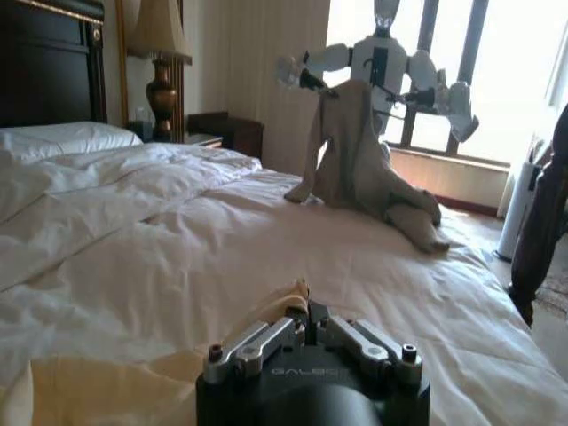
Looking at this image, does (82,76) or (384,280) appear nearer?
(384,280)

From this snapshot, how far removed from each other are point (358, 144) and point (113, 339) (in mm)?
1043

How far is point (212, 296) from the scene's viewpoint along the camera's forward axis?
620mm

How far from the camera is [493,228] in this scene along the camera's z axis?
10.806ft

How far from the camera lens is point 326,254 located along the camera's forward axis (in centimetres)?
82.0

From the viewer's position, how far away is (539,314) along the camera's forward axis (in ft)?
6.215

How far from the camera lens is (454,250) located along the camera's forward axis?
949mm

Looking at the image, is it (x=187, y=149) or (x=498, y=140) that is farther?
(x=498, y=140)

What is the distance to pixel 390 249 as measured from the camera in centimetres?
90.3

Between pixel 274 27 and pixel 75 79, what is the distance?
7.054 feet

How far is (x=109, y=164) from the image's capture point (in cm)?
103.5

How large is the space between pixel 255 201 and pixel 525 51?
426.8 centimetres

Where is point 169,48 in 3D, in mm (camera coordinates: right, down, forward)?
(-791, -861, 1934)

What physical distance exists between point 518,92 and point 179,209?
14.616ft

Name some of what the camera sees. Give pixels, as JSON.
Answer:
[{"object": "pinched fabric", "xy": [288, 303]}]

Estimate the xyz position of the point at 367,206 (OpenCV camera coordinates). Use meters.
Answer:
(0.338, -0.038, 1.207)

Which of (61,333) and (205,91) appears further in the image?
(205,91)

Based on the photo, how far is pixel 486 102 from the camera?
3813mm
